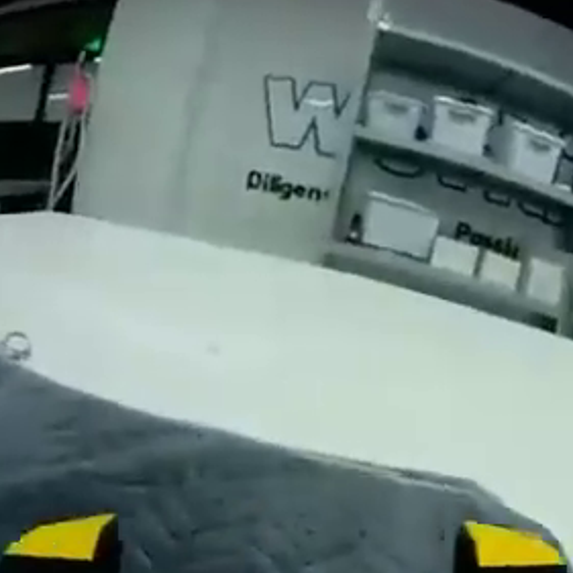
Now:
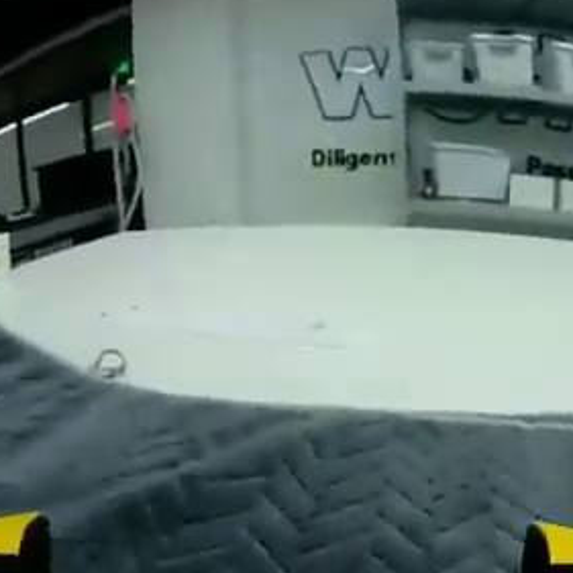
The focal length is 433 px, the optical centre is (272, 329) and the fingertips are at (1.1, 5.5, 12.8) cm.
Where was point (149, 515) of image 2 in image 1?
[37, 506]
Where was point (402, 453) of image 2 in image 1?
[282, 486]
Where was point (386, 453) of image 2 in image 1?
[267, 484]
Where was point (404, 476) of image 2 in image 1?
[280, 508]
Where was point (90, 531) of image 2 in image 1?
out of view
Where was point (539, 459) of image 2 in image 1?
[406, 514]
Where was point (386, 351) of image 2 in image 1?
[280, 385]
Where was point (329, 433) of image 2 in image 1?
[218, 455]
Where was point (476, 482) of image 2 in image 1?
[345, 524]
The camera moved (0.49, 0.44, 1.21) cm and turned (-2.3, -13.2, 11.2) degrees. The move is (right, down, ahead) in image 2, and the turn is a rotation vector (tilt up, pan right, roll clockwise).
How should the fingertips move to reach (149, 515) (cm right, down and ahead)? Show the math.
Match in image 1: (37, 506)
Lens distortion: too large to triangulate
Depth ≈ 15.2 cm
Right of the camera ≈ -4.8 cm
Down from the camera ≈ 7.2 cm
From the fingertips = (right, down, depth) - fingertips = (-4.8, 7.2, 15.2) - (1.1, 5.5, 12.8) = (-5.9, 1.7, 2.4) cm
Would closing now pinch that exact spot? no
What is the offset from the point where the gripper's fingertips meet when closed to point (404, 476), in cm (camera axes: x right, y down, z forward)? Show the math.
Match in image 1: (280, 508)
Lens distortion: too large to triangulate
Depth ≈ 17.1 cm
Right of the camera ≈ 5.6 cm
Down from the camera ≈ 6.2 cm
From the fingertips = (right, down, depth) - fingertips = (5.6, 6.2, 17.1) - (1.1, 5.5, 12.8) = (4.5, 0.7, 4.3) cm
Would closing now pinch that exact spot? no
